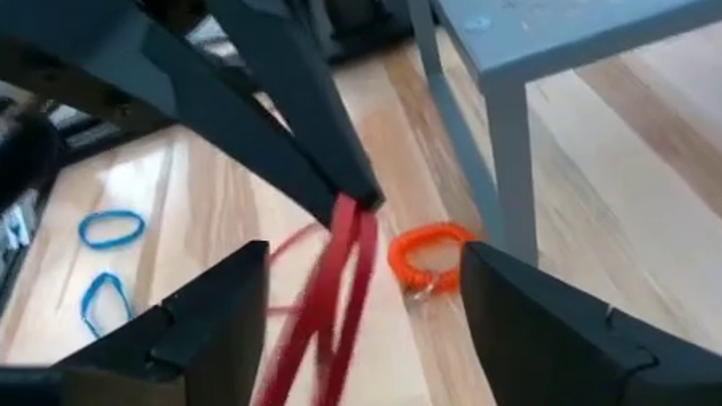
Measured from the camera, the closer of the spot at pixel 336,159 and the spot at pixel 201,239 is the spot at pixel 336,159.
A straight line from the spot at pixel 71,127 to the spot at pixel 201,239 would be 277 millimetres long.
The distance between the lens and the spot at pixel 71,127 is 555 millimetres.
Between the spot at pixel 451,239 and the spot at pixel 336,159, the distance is 250 millimetres.
